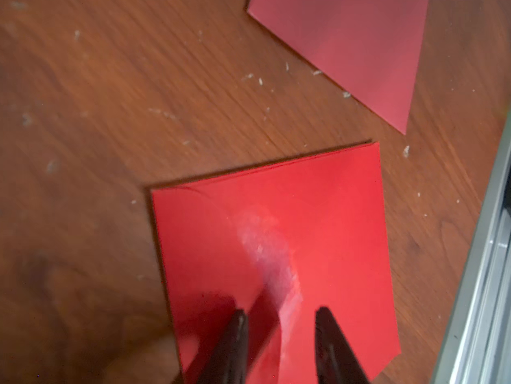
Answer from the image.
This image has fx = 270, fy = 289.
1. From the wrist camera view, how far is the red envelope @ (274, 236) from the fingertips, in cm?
The gap between the jaw tips and the red envelope @ (274, 236) is about 2.6 cm.
